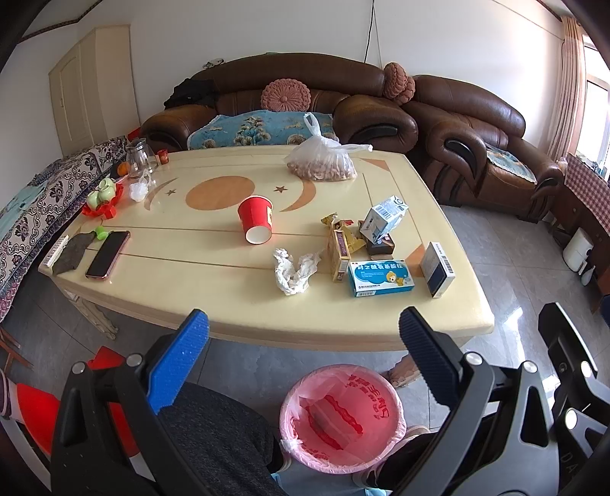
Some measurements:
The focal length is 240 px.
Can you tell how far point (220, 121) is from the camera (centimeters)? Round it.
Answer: about 142 cm
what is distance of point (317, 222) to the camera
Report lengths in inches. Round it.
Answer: about 21 in
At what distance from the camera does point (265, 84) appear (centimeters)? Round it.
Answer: about 152 cm
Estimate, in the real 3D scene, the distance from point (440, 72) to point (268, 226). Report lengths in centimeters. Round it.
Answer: about 222 cm
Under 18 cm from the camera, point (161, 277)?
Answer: no
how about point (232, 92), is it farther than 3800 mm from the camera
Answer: no
